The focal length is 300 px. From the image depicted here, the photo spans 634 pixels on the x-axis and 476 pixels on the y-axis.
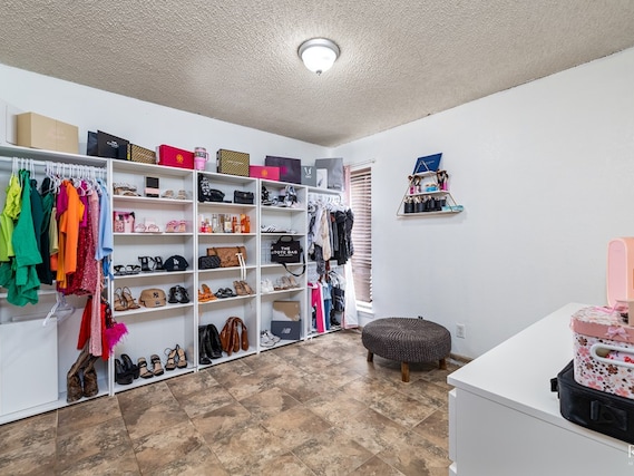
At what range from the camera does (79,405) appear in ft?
7.78

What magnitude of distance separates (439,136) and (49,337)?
400cm

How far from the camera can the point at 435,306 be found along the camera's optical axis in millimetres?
3265

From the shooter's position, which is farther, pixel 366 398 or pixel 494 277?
pixel 494 277

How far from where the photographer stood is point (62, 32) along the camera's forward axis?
1.98m

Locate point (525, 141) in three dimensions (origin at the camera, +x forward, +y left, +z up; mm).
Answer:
(2610, -1858, 863)

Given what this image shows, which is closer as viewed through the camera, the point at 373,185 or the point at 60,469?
the point at 60,469

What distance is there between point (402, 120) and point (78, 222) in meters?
3.32

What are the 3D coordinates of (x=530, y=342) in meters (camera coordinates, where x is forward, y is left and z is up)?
(1.33, -0.98, -0.48)

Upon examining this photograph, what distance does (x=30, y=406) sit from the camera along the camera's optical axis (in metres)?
2.24

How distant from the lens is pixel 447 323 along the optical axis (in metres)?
3.16

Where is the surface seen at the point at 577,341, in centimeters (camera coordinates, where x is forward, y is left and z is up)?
(75, -67, -27)

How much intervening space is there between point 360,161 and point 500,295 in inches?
94.0

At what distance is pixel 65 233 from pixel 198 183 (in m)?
1.14

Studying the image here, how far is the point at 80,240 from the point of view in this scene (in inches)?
92.8

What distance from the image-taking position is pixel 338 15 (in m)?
1.80

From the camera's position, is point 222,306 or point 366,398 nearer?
point 366,398

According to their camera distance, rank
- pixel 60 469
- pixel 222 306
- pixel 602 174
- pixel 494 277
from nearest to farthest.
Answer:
pixel 60 469 < pixel 602 174 < pixel 494 277 < pixel 222 306

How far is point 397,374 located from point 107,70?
3.63 metres

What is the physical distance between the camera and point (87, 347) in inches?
97.7

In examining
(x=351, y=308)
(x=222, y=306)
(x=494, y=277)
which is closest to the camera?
(x=494, y=277)

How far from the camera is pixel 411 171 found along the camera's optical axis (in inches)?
138

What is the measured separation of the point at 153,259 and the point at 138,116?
1417mm
